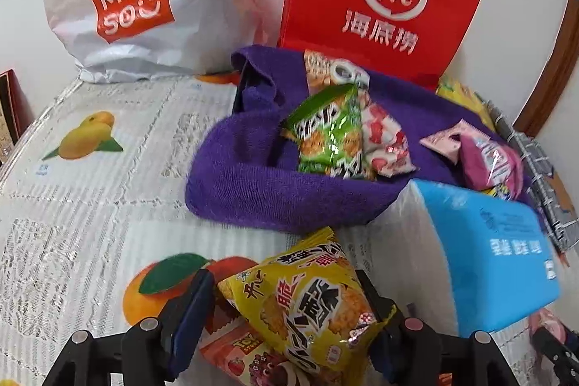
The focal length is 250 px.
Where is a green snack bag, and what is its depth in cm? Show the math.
Pixel: (325, 126)
Edges: (295, 141), (361, 130)
Size in pixels = sqrt((361 - 295)^2 + (141 - 130)^2) = 67 px
Real size: about 4.2 cm
Distance = focal length * real size / size in pixels = 250 * 4.2 / 67 = 15.7 cm
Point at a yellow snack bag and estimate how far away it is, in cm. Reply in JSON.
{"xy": [304, 299], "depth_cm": 8.7}
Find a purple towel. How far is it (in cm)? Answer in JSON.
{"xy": [244, 180], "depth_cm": 12.7}
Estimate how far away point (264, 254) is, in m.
0.141
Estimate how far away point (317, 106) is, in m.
0.151
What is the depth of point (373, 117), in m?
0.180
